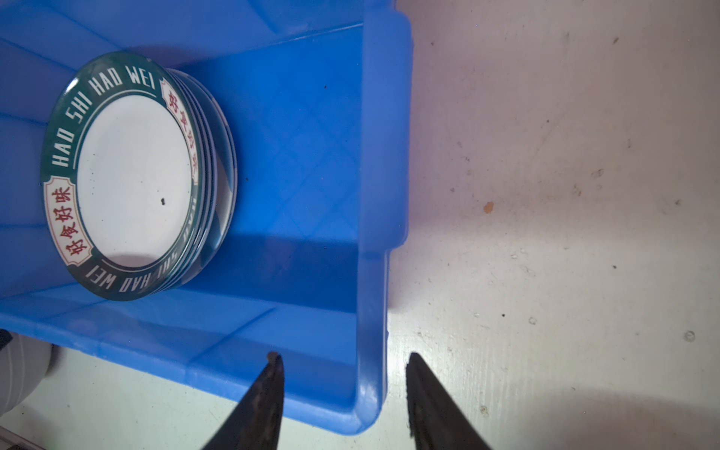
Is the point at 477,195 more remote from the camera than the blue-and-white striped plate at 218,156? True or false? Answer: false
In this picture, how far from the camera is the point at 459,293 (m)? Number only. Answer: 0.183
which is deeper the point at 112,30 or the point at 633,387 Answer: point at 112,30
how far away is the point at 173,105 from the camera in this shot
(in m) Number only. Answer: 0.208
Say which is nearer to the lens: the point at 554,77 or the point at 396,413. Answer: point at 554,77
What's the length of the vector from the blue-and-white striped plate at 218,156 to the point at 477,195 (m)? Number only. Answer: 0.202
Please give distance of the point at 112,30 from the point at 459,293. (in m) Number only. Answer: 0.339
